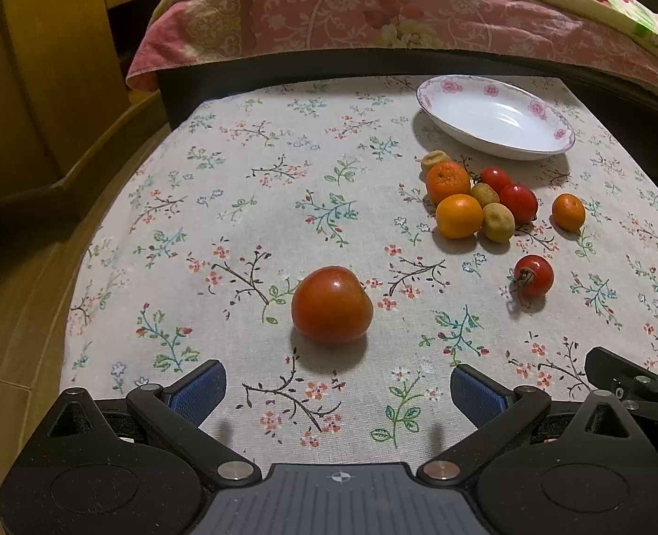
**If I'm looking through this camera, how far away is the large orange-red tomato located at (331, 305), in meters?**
0.172m

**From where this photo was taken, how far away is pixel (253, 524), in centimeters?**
4.2cm

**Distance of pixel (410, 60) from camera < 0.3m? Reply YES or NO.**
NO

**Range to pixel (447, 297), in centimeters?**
21.4cm

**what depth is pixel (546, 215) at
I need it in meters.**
0.262m

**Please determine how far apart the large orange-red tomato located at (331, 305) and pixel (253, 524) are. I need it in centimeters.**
13.3cm

